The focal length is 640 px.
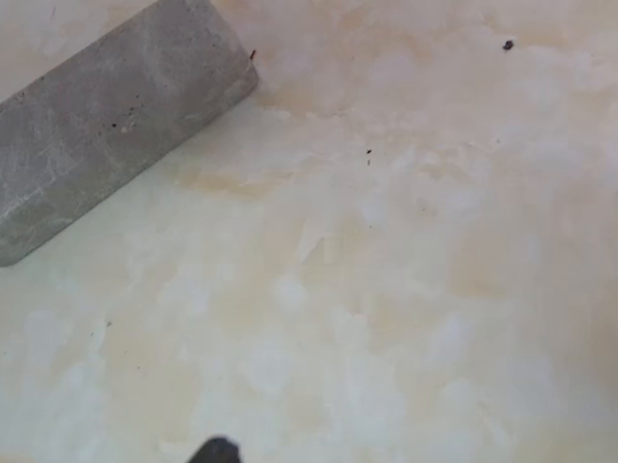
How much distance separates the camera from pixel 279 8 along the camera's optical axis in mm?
383

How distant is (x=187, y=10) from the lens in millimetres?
355

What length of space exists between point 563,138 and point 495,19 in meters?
0.079

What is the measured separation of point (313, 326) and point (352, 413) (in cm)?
4.0

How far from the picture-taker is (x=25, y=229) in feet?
1.174

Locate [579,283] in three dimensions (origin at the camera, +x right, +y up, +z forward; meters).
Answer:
(0.118, -0.022, 0.270)

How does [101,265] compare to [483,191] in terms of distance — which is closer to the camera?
[483,191]

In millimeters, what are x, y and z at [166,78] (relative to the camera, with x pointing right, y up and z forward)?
(-71, 75, 343)

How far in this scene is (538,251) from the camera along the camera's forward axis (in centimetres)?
28.1

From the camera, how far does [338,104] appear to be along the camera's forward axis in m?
0.344

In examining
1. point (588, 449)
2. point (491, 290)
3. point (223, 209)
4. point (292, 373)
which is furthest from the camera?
point (223, 209)

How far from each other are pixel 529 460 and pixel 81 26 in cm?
35.5

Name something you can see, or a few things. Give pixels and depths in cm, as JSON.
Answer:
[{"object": "grey speckled block", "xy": [96, 121], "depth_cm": 34.7}]

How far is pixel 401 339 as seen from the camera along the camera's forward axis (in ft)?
0.951

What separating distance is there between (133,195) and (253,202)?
6.9 centimetres

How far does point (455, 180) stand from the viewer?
0.306 m

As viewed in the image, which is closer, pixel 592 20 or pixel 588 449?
pixel 588 449

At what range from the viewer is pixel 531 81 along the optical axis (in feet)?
1.015
